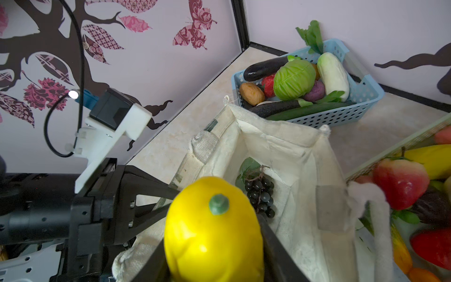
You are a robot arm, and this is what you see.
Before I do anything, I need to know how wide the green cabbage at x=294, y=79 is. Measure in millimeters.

88 millimeters

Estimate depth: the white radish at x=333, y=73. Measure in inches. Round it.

15 inches

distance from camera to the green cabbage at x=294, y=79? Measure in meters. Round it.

0.36 meters

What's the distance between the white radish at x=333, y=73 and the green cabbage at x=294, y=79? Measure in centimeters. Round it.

12 centimeters

